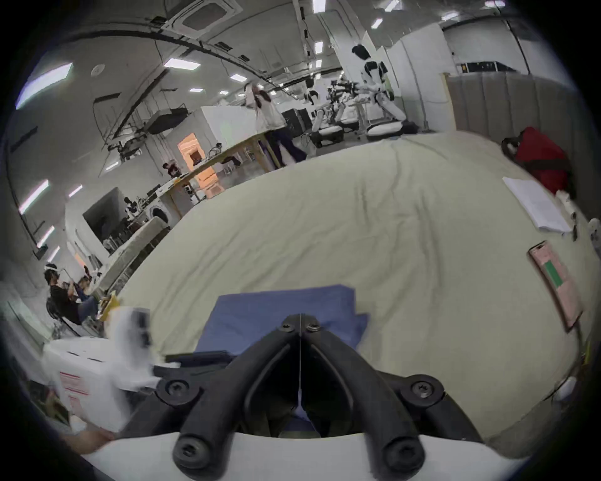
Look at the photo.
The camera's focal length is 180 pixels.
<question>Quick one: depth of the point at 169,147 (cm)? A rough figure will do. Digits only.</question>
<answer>569</answer>
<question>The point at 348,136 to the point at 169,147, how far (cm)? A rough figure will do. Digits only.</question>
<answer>735</answer>
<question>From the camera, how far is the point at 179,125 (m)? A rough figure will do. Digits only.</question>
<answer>5.14</answer>
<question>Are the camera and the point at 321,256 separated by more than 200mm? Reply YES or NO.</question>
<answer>YES.</answer>
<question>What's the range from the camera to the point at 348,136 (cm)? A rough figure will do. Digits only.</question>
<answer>353</answer>
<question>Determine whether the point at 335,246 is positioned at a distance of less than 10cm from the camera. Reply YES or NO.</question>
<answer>NO.</answer>
